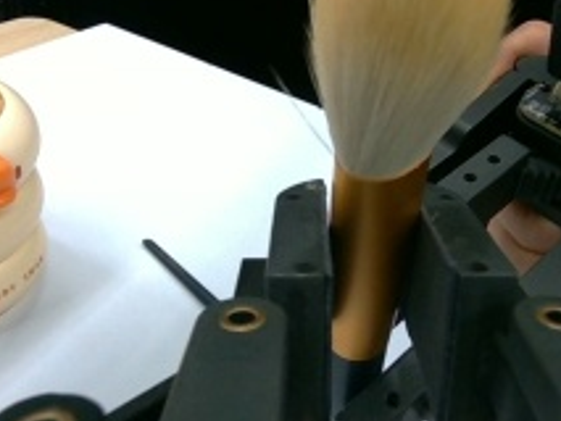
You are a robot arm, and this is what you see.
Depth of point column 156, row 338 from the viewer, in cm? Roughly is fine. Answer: Roughly 29 centimeters from the viewpoint.
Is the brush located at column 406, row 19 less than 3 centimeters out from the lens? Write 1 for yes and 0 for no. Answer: 0
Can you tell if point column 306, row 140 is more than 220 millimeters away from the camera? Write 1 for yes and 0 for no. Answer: 1
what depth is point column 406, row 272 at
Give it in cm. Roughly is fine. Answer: Roughly 9 centimeters.
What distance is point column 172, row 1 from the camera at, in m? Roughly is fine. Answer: Roughly 1.21 meters.
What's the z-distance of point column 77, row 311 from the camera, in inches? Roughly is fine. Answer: 12 inches or so.
